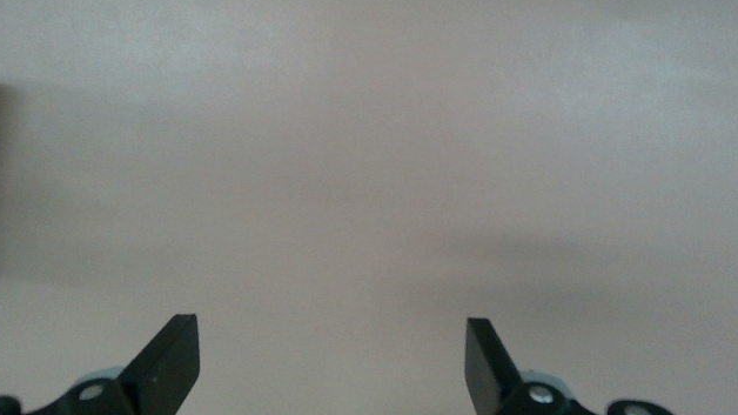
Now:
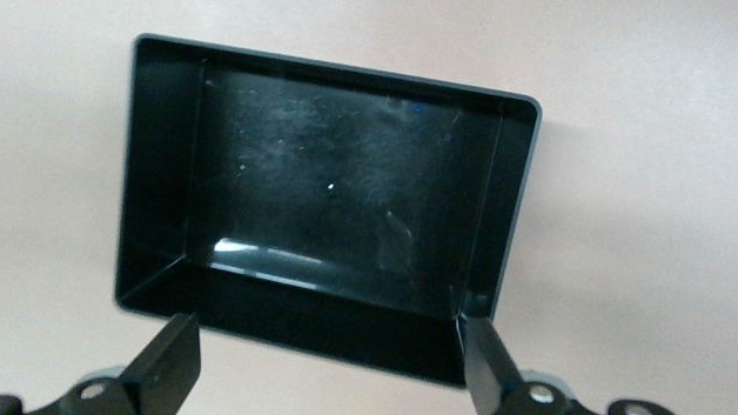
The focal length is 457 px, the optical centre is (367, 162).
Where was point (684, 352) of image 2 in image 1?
[594, 232]
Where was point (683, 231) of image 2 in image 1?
[580, 142]
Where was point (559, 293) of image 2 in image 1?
[502, 203]
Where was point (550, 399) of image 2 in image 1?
on the gripper
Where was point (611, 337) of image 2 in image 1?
[544, 231]
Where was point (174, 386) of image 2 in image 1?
on the gripper
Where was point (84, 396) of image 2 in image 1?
on the gripper
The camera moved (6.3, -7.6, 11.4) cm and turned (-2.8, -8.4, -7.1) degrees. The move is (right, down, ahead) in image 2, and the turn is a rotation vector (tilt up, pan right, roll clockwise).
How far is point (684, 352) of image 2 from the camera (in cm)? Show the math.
In image 1: (594, 232)
Lens distortion: small
With the camera's turn undone = (594, 232) rotated by (2.8, 8.4, 7.1) degrees = (672, 248)
Disparity in y = 248 - 352 = -104 px
Pixels from centre = 248 - 162 = 86 px
Depth = (focal length · move down - pixels from centre · move ahead) / disparity = (457 · (-7.6) - 86 · 11.4) / (-104) = (-3473.2 - 980.4) / (-104) = -4453.6 / (-104) = 42.8 cm
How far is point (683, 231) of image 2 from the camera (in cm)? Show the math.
In image 1: (580, 142)
Lens distortion: small
With the camera's turn undone = (580, 142) rotated by (2.8, 8.4, 7.1) degrees = (671, 150)
Disparity in y = 150 - 231 = -81 px
Pixels from centre = 150 - 162 = -12 px
Depth = (focal length · move down - pixels from centre · move ahead) / disparity = (457 · (-7.6) - (-12) · 11.4) / (-81) = (-3473.2 - (-136.8)) / (-81) = -3336.4 / (-81) = 41.2 cm
